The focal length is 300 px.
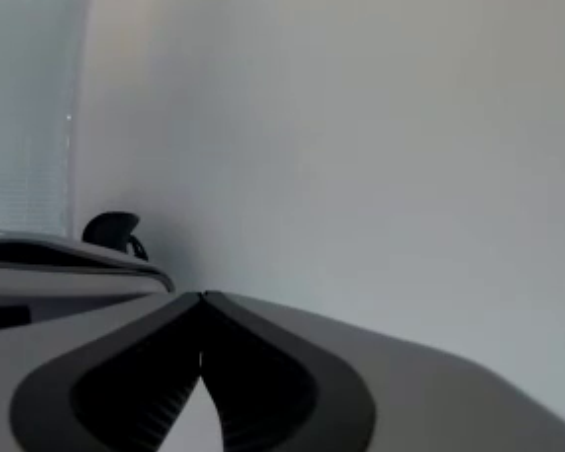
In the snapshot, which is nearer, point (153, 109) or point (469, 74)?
point (469, 74)

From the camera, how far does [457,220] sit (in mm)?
472

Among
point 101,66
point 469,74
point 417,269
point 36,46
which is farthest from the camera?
point 101,66

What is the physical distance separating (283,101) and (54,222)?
965 millimetres

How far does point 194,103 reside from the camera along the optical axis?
84.9cm

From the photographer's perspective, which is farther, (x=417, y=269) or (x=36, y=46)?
(x=36, y=46)

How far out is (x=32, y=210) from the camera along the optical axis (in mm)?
864

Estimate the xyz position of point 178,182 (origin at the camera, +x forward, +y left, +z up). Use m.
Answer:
(0.954, 0.345, 0.138)

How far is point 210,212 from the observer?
0.847m

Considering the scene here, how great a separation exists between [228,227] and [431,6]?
674 millimetres

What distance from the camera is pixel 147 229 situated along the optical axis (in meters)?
1.151

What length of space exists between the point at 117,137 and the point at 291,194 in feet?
2.781

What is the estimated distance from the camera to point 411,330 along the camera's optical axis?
0.545 m

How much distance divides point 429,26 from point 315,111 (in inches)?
10.59

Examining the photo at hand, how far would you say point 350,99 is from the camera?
0.544m

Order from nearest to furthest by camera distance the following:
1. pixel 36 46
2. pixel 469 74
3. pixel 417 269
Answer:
pixel 469 74, pixel 417 269, pixel 36 46

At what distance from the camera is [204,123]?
0.826m

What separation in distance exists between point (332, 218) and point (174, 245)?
0.623 metres

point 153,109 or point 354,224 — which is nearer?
point 354,224

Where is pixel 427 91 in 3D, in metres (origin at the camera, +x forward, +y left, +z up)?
(0.457, -0.250, 0.205)

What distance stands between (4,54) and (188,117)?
0.755 m

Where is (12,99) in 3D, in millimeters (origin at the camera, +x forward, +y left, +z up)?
(711, 949, 407)

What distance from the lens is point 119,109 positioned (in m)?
1.038
